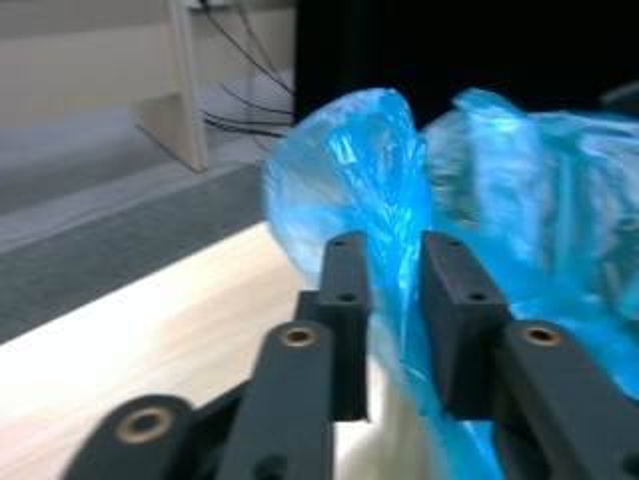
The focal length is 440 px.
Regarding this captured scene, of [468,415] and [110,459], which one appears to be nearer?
[110,459]

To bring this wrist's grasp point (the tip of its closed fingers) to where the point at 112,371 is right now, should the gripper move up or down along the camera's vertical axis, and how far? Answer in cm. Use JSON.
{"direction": "down", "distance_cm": 9.0}

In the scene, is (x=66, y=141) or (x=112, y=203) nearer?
(x=112, y=203)

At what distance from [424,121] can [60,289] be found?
124.8cm

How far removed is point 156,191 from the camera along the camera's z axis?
5.526 ft

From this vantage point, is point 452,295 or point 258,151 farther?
point 258,151

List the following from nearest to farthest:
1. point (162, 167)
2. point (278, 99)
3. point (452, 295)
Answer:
point (452, 295) → point (162, 167) → point (278, 99)

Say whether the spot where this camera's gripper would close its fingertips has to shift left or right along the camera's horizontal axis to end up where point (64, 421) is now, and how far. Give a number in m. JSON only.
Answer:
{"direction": "left", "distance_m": 0.191}

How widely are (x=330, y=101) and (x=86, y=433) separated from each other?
1509 millimetres

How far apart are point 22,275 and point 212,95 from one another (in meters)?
1.240

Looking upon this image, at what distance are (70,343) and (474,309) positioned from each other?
0.365 meters

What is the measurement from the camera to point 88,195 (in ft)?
5.411

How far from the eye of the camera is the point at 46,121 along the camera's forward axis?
1.377m

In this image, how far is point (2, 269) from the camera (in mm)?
1340

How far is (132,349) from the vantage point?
1.159ft

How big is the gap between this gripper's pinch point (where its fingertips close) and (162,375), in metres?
0.278

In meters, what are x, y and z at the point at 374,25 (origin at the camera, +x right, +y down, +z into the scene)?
(0.184, -0.705, 1.408)

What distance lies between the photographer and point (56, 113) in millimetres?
1384

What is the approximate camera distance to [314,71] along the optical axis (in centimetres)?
159.1

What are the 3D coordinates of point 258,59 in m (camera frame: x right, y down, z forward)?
(-0.223, -0.680, 1.655)

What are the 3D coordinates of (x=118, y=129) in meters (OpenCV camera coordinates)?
(-0.903, -0.504, 2.055)

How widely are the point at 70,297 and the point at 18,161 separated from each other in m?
0.863

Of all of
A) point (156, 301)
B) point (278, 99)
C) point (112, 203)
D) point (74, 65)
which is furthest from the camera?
point (278, 99)

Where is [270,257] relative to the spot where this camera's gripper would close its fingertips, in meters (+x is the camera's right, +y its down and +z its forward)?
(-0.068, 0.009, 0.330)

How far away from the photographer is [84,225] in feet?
4.964

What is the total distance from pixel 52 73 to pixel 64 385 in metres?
1.292

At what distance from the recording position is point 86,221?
1.526 m
